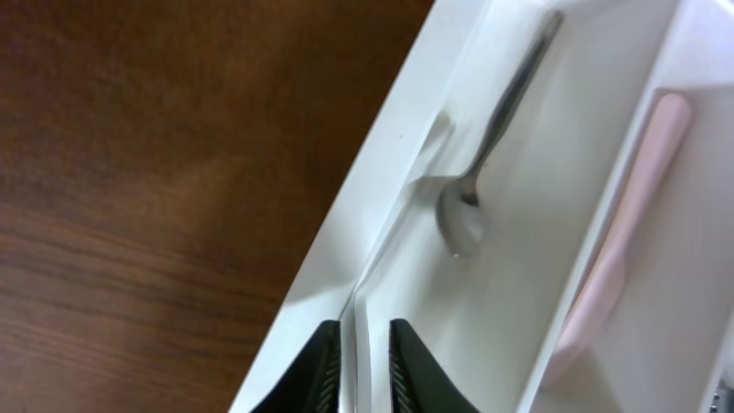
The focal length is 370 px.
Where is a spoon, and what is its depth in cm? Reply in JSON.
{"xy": [460, 218], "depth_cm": 17.3}
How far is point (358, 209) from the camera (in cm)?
12.0
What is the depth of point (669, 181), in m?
0.198
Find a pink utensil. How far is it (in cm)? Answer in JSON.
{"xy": [594, 303], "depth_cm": 19.2}
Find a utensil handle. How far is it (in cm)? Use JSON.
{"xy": [513, 93], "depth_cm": 18.4}
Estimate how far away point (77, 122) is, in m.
0.142
